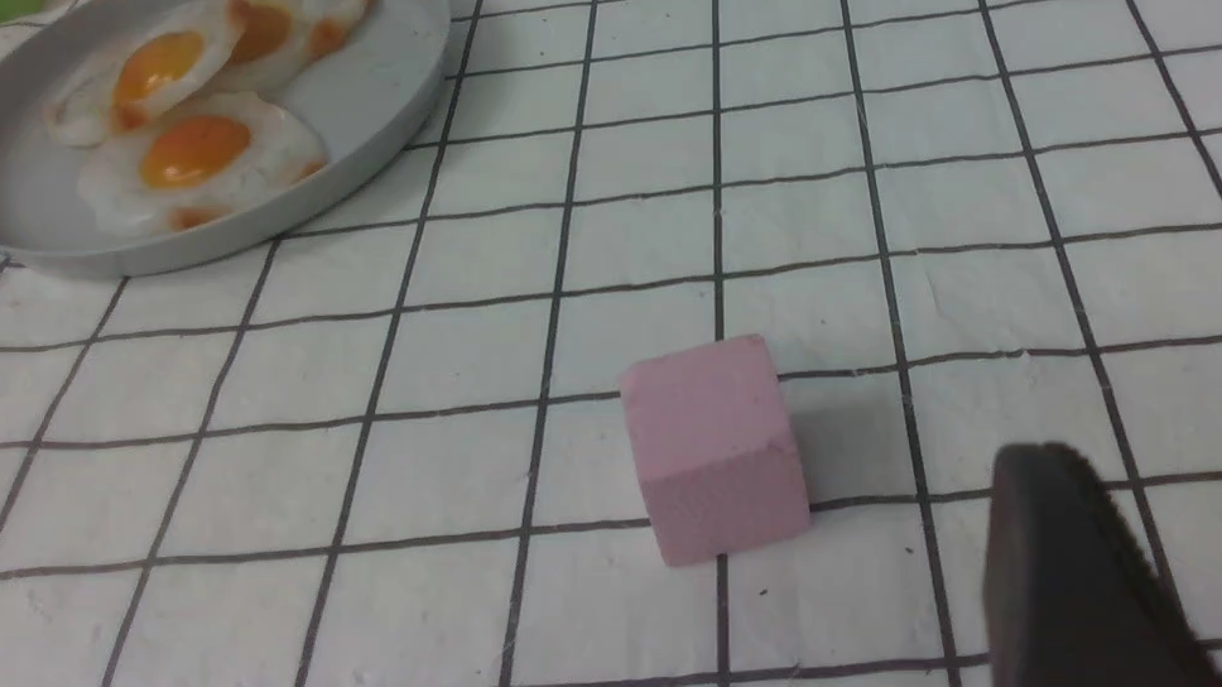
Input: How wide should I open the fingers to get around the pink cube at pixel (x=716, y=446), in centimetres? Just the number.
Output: 3.5
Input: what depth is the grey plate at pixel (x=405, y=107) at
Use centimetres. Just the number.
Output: 37.9
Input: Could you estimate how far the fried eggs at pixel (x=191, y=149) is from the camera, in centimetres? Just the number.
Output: 40.0
